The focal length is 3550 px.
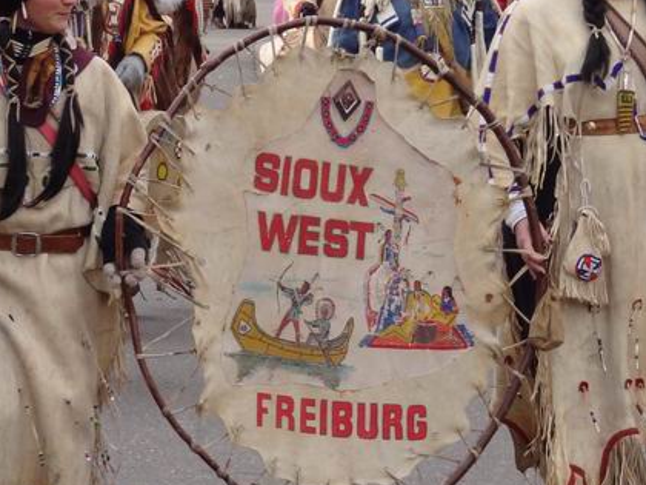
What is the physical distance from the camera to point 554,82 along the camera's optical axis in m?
8.88

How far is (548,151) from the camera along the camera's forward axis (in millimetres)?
8896

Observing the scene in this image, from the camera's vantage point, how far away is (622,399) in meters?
8.87

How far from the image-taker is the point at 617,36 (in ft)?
29.3

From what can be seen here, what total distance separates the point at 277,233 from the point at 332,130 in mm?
269

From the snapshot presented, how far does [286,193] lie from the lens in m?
8.16

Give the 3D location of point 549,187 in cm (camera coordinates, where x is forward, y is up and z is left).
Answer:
(896, 14, -57)

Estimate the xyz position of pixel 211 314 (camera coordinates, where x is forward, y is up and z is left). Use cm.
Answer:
(812, -17, 26)

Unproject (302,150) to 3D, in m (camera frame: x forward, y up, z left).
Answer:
(8.14, 0.21, 0.05)

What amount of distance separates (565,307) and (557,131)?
44 cm

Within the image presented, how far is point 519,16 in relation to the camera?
902 centimetres

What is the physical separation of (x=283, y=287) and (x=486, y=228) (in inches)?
19.9

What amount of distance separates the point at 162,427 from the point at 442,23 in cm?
201

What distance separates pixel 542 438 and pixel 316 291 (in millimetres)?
1107

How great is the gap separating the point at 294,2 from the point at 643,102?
330 inches

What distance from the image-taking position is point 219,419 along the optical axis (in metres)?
8.11

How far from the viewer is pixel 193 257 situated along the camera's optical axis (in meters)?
8.10

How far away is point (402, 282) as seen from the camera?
324 inches
